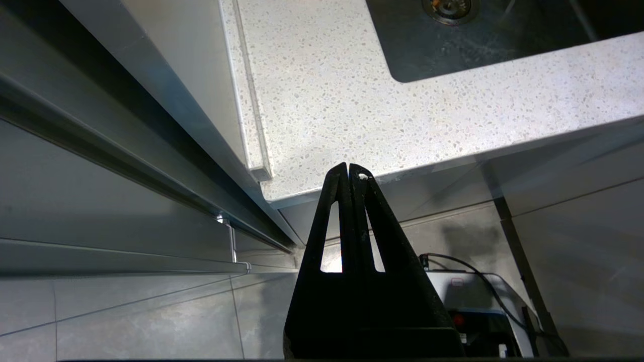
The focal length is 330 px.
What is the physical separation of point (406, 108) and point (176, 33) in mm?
258

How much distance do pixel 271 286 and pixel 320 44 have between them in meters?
0.987

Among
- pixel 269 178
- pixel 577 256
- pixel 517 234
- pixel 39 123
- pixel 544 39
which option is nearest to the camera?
pixel 39 123

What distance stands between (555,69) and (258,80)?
0.342 metres

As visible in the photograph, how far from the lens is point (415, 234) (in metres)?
1.225

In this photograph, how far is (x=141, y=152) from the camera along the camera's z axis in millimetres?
186

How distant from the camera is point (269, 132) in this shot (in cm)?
35.6

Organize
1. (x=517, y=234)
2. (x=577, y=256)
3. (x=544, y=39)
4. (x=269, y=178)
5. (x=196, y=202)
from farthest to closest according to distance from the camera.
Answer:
(x=517, y=234) → (x=577, y=256) → (x=544, y=39) → (x=269, y=178) → (x=196, y=202)

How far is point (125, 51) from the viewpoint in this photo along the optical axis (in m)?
0.132

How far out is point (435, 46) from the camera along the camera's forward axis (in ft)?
2.141

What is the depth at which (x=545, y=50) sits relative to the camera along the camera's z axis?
25.17 inches

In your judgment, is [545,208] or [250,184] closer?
[250,184]

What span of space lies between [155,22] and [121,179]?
0.086 m

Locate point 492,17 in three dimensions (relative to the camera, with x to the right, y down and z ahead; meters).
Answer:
(0.342, -0.348, 0.667)

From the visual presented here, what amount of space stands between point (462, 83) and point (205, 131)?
29.5cm

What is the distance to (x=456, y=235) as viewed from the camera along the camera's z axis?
48.12 inches

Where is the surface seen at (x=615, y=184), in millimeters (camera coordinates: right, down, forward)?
(617, -4, 693)

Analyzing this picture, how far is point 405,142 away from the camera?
0.353 m

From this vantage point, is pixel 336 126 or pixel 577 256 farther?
pixel 577 256

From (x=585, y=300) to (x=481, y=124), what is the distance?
0.800 m

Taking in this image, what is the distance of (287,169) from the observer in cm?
34.5

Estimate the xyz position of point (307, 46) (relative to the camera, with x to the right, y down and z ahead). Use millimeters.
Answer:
(-22, -166, 384)
